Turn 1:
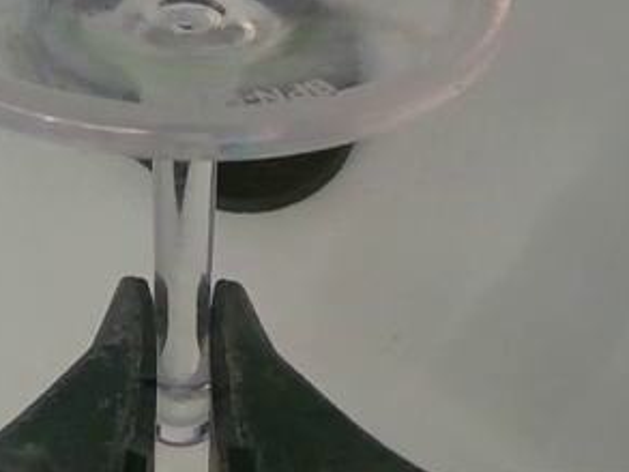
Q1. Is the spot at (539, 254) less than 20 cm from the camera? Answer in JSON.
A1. {"estimate": false}

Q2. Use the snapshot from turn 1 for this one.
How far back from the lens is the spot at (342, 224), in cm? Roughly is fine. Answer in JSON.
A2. {"estimate_cm": 45}

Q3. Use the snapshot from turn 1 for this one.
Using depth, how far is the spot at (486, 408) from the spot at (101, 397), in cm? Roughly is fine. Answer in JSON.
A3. {"estimate_cm": 34}

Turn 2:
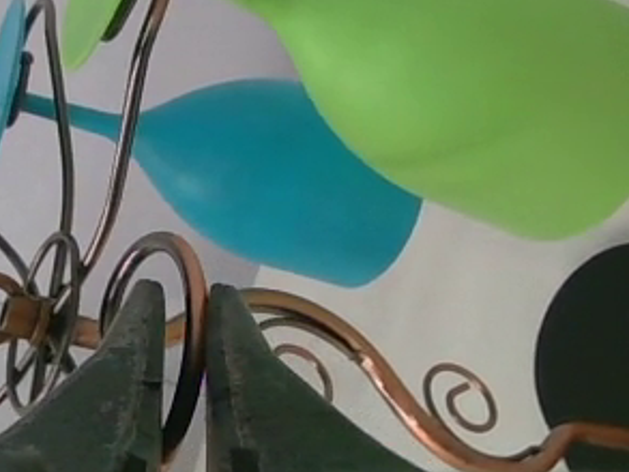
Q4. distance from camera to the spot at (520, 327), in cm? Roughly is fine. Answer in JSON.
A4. {"estimate_cm": 53}

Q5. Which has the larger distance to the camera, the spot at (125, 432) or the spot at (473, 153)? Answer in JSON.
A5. {"estimate": "spot at (473, 153)"}

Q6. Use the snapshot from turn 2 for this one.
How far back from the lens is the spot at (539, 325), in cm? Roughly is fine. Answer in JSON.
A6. {"estimate_cm": 52}

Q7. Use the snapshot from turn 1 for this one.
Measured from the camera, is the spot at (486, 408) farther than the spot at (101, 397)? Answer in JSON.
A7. {"estimate": true}

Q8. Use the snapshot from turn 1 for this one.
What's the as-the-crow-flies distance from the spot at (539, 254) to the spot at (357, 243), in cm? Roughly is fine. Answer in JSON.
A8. {"estimate_cm": 9}

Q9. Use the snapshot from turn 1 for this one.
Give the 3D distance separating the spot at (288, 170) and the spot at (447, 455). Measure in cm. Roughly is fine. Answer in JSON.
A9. {"estimate_cm": 16}

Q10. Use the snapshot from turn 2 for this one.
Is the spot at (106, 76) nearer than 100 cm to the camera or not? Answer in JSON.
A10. {"estimate": true}

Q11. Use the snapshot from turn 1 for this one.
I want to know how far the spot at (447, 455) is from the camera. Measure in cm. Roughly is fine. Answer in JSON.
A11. {"estimate_cm": 40}

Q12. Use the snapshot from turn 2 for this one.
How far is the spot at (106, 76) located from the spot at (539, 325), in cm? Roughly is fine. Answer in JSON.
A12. {"estimate_cm": 47}

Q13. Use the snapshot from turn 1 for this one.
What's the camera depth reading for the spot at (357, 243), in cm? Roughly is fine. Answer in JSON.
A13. {"estimate_cm": 45}

